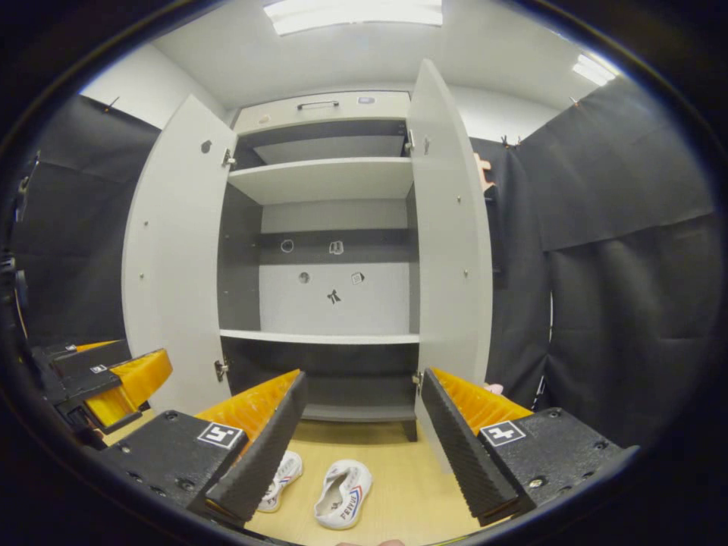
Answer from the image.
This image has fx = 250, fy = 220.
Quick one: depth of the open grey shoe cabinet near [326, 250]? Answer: 77.9 cm
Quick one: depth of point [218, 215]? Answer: 49.6 cm
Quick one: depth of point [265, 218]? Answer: 79.1 cm
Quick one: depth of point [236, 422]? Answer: 7.8 cm
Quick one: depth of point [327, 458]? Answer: 38.6 cm
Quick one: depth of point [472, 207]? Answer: 23.4 cm
